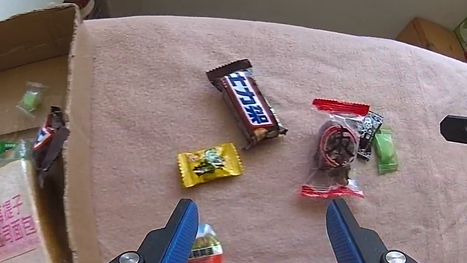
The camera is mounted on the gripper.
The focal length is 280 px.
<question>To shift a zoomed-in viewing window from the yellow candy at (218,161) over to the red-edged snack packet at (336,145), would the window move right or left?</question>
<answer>right</answer>
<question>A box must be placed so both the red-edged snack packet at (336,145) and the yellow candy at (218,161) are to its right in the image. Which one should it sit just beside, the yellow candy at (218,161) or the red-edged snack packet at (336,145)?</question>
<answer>the yellow candy</answer>
